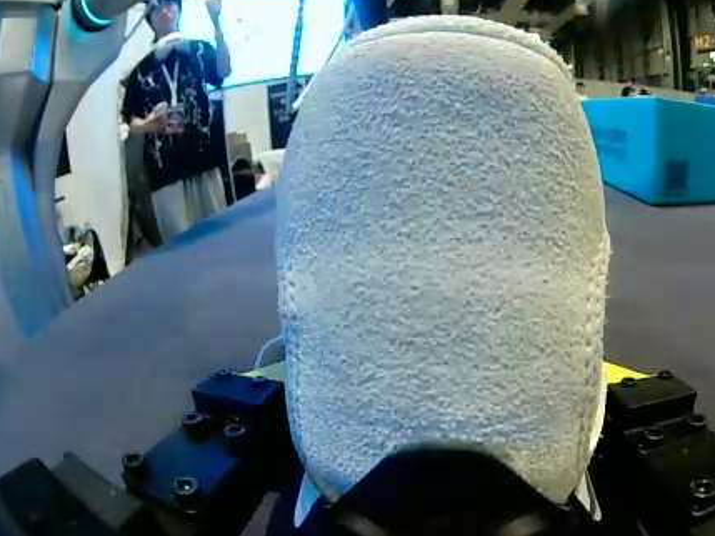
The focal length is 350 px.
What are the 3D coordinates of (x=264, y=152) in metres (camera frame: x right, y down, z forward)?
(-1.335, -1.514, 4.514)

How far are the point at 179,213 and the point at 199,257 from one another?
1.209m

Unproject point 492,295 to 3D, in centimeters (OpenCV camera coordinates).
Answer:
(2.1, 0.5, 5.2)

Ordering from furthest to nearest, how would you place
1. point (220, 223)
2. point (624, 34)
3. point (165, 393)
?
point (624, 34), point (220, 223), point (165, 393)

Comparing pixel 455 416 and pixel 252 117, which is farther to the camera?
pixel 252 117

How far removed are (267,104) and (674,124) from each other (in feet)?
16.120

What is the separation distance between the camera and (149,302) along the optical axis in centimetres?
27.0

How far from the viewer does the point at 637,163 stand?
335mm

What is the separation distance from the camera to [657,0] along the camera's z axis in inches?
117.05

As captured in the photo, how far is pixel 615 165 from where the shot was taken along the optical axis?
395 mm

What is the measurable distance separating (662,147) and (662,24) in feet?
22.079

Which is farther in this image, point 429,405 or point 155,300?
point 155,300

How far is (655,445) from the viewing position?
1.78 inches

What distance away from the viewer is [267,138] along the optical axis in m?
4.524

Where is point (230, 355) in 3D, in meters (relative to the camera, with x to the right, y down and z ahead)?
(-0.076, 0.051, 0.193)

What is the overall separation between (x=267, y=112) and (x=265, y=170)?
2.879 feet

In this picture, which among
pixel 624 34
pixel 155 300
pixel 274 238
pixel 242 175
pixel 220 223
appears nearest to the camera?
pixel 155 300

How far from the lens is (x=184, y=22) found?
149.0 cm

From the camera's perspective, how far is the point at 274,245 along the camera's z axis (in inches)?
14.53

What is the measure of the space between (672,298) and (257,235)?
0.410 m

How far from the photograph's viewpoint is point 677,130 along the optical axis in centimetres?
26.5

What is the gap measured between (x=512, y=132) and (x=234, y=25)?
2.151 metres

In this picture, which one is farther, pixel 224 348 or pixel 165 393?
pixel 224 348
